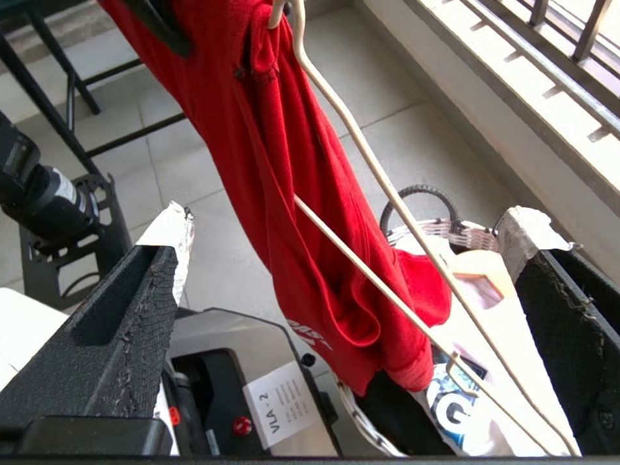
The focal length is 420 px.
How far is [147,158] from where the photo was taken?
139.6 cm

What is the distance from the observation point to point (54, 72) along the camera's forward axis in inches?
57.40

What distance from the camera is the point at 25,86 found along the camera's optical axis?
1.083 m

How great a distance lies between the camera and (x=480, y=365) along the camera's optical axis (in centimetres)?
54.1

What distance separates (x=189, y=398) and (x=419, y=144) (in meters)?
0.906

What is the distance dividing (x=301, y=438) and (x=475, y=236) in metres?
0.416

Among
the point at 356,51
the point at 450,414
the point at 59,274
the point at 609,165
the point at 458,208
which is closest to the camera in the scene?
the point at 450,414

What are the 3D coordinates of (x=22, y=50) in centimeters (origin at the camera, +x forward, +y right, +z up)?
(137.6, -94.0, 59.6)

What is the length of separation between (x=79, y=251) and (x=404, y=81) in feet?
3.534

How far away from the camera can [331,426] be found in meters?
0.641

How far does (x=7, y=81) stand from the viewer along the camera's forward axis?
144.9 centimetres

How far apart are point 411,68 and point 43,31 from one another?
1.137 meters

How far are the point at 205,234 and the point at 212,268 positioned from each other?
118 mm

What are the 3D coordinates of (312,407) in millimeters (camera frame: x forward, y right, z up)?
(650, 4, -273)

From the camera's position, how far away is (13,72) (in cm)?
105.1

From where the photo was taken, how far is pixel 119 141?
1280 mm

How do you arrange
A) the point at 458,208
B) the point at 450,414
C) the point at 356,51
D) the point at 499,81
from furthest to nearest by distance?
1. the point at 356,51
2. the point at 458,208
3. the point at 499,81
4. the point at 450,414

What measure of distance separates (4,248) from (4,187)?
100.6cm

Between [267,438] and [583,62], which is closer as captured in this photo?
[267,438]

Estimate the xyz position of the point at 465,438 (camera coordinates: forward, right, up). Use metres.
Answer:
(0.498, 0.187, -0.248)

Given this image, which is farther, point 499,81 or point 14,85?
point 14,85

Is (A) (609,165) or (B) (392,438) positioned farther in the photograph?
(A) (609,165)

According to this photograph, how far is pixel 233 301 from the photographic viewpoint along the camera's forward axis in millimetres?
1073
